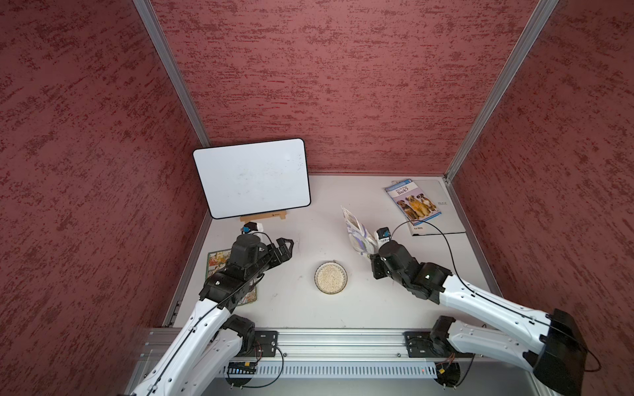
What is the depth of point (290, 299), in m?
0.844
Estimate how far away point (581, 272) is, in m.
0.630
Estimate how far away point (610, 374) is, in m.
0.565
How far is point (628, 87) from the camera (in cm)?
53.6
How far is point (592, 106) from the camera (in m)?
0.608
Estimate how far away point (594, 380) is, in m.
0.597
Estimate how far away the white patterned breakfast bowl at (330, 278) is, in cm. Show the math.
Physical size ~ 11.4 cm
Endpoints: (322, 264), (339, 292)
Apparent size = sqrt((339 - 322)**2 + (292 - 264)**2) = 33 px
Focal length ~ 240 px
Distance = focal length * physical size / apparent size = 240 * 11.4 / 33 = 82.9 cm
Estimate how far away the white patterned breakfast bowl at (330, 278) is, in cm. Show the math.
Physical size ~ 11.7 cm
Endpoints: (316, 287), (345, 270)
Apparent size = sqrt((345 - 316)**2 + (287 - 270)**2) = 34 px
Distance = focal length * physical size / apparent size = 240 * 11.7 / 34 = 82.6 cm
